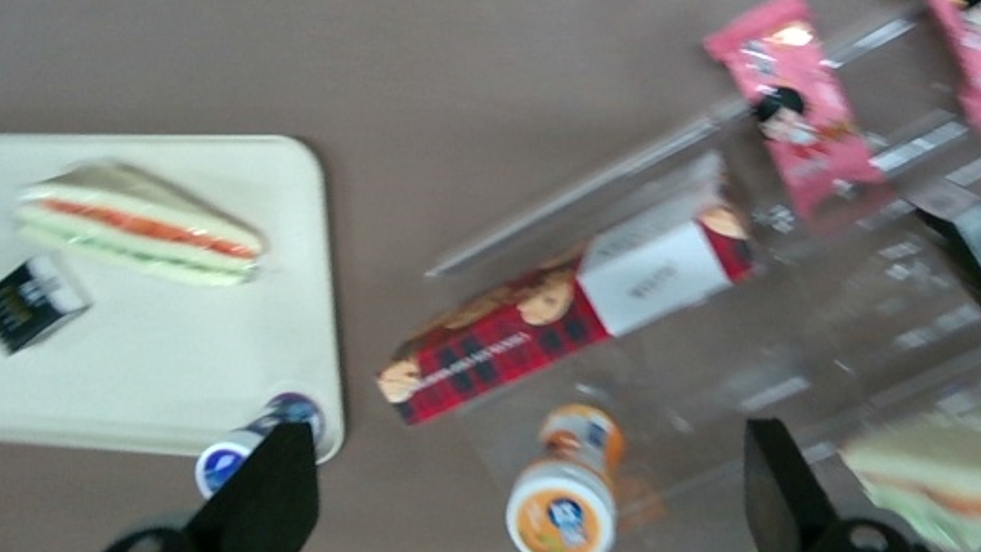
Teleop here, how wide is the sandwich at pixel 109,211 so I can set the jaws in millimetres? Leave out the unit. 75
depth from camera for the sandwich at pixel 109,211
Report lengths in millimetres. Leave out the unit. 568
